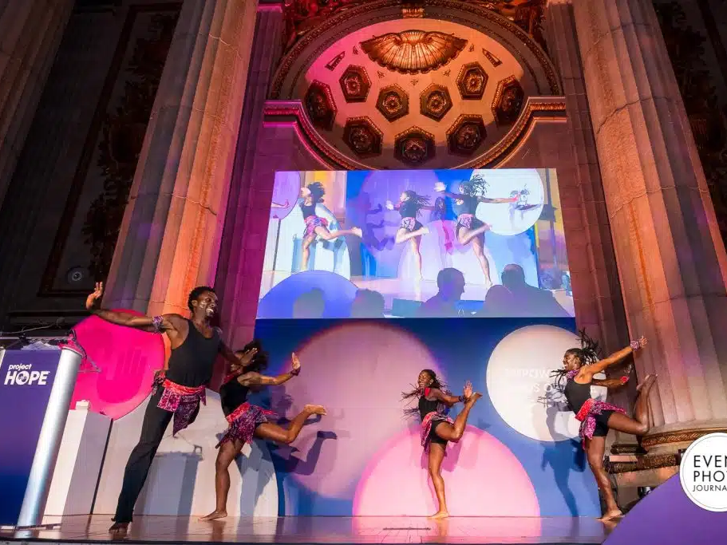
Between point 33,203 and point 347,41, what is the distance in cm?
803

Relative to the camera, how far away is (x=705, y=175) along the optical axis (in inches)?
389

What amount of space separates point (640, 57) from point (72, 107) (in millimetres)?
11683

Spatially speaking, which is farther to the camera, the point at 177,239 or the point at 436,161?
the point at 436,161

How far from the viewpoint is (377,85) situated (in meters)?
14.2

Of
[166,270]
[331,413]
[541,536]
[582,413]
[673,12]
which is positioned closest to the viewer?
[541,536]

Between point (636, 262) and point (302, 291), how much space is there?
4.82 metres

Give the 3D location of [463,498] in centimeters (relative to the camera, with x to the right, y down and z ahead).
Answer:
(125, 283, 630)

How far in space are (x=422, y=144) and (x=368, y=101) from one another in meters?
2.00

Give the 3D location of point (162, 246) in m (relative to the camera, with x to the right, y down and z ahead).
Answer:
(-2.43, -0.32, 6.22)

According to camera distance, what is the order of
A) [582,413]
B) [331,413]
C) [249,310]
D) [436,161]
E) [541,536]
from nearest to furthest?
[541,536]
[582,413]
[331,413]
[249,310]
[436,161]

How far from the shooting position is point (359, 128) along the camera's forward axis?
14.6m

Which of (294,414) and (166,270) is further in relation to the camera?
(294,414)

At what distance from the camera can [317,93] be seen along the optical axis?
13079mm

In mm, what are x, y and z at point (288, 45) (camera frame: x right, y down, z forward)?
(-1771, -5398, 12060)

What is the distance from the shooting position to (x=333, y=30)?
1233 centimetres

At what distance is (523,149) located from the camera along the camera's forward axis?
11.0 meters

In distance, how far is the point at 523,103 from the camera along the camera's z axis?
476 inches

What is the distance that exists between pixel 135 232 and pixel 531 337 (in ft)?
18.8

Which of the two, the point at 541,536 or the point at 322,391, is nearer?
the point at 541,536

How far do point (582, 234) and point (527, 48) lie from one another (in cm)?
530

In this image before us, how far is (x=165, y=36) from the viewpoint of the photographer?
488 inches

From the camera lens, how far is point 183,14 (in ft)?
25.9
